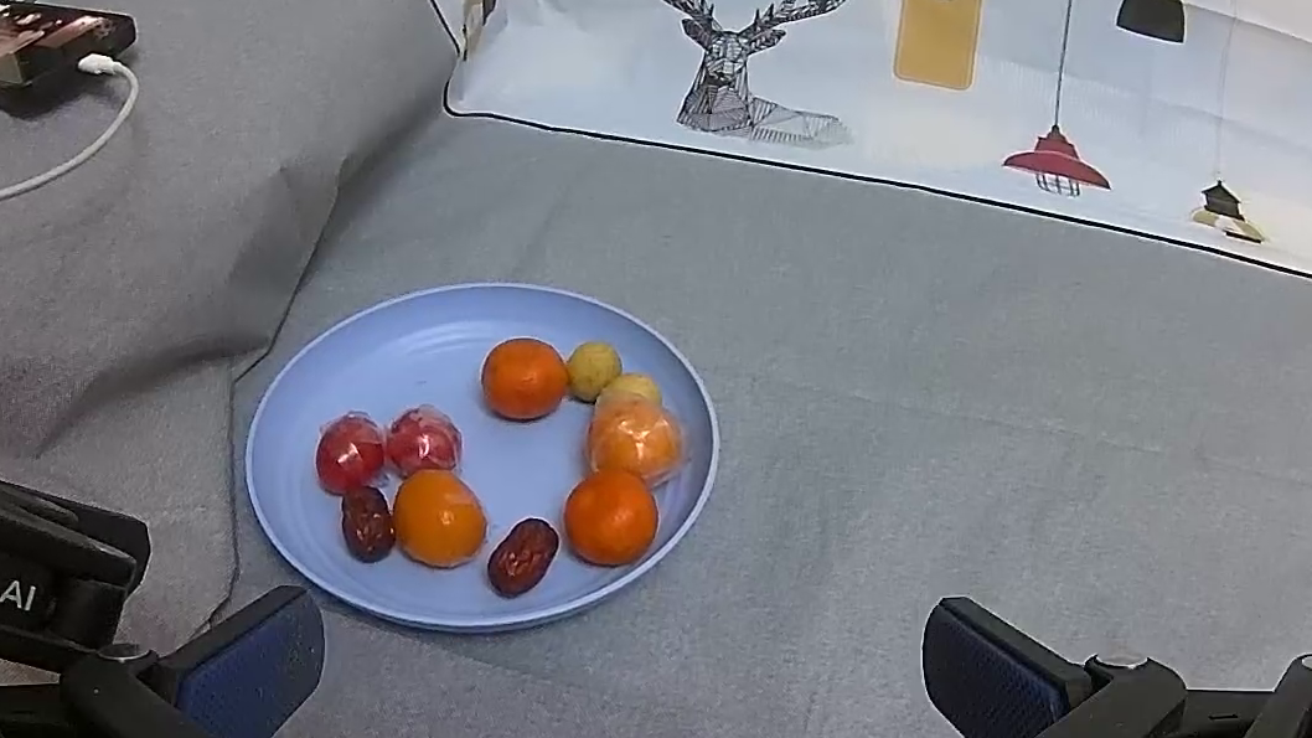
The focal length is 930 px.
Question: If y coordinates were measured upward from the bottom edge of the photo, which of the wrinkled brown date near x=525, y=556 or the small yellow-green fruit near x=594, y=365 would have the larger y?
Answer: the small yellow-green fruit

Question: Is the claim 'the blue plate near x=401, y=354 is not on the right side of the photo' correct?
Answer: yes

Question: Which side edge of the frame is the blue plate near x=401, y=354 farthest from: right or left?
Answer: right

